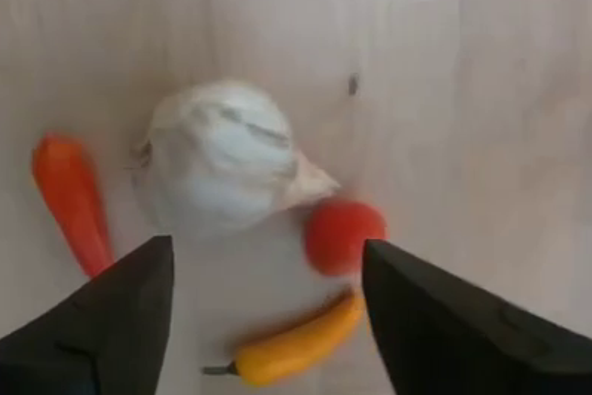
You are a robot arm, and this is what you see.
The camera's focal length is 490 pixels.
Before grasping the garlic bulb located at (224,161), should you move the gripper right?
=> no
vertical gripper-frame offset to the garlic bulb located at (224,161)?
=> Estimate: 0.7 inches up.
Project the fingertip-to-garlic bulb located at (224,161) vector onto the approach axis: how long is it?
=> 0.7 inches in the pointing direction.
